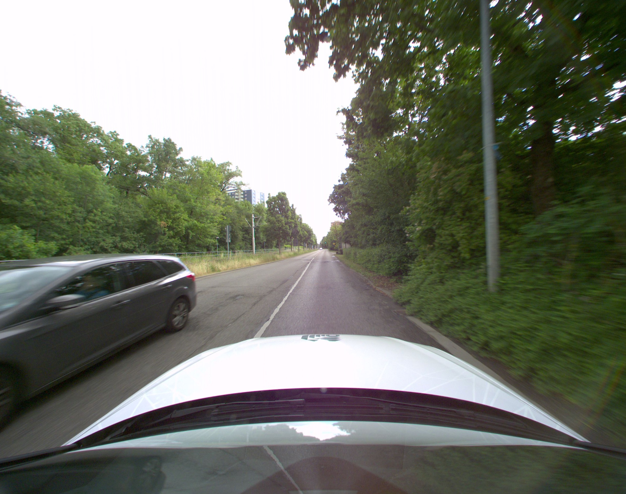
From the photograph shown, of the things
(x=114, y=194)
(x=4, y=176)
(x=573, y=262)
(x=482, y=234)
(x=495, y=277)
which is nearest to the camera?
(x=573, y=262)

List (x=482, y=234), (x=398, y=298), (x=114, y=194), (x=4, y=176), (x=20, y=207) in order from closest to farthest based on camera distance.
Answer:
(x=482, y=234) < (x=398, y=298) < (x=20, y=207) < (x=4, y=176) < (x=114, y=194)

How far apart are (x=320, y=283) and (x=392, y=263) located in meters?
3.14

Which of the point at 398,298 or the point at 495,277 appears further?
the point at 398,298

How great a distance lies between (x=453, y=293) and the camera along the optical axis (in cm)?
446

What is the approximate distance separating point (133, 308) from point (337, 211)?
89.3 ft

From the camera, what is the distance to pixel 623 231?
2639mm

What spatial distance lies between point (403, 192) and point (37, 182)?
117ft

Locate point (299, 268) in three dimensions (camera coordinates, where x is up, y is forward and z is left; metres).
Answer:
(-1.71, 17.65, 1.37)

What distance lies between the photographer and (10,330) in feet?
6.91

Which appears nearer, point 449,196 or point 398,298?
point 449,196

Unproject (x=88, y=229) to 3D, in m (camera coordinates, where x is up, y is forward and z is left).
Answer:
(1.93, 27.73, 27.06)

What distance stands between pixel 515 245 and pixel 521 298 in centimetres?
138

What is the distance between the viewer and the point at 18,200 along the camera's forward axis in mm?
22913

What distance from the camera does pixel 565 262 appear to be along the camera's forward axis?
320 centimetres

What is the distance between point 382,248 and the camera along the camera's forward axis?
10.3 meters

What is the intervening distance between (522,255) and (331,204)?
2725 centimetres

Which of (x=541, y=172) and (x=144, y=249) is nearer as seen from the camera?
(x=541, y=172)

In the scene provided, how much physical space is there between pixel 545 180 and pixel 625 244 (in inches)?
116

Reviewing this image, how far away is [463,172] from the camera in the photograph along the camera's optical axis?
184 inches

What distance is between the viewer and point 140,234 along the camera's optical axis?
116ft

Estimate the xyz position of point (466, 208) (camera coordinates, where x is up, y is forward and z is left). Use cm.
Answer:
(84, 539, -343)

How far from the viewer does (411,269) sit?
6.36 metres
